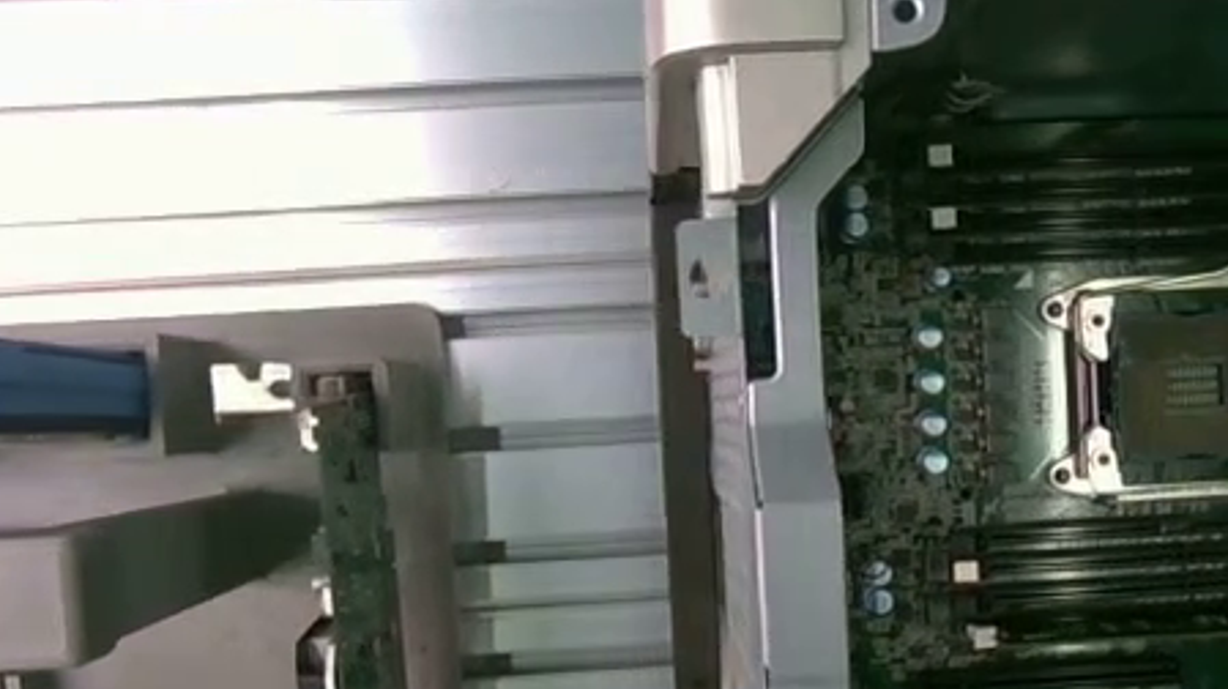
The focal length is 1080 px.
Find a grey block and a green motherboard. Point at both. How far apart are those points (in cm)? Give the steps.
Grey block: at (47, 600), depth: about 22.9 cm
Green motherboard: at (1202, 567), depth: about 36.5 cm
Difference across the image: about 31.3 cm
Depth difference = 36.5 - 22.9 = 13.6 cm
Distance = sqrt(difference across the image^2 + depth difference^2) = sqrt(31.3^2 + 13.6^2) = 34.1 cm
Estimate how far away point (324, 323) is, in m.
0.368
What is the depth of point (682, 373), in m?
0.360
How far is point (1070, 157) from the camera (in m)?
0.358
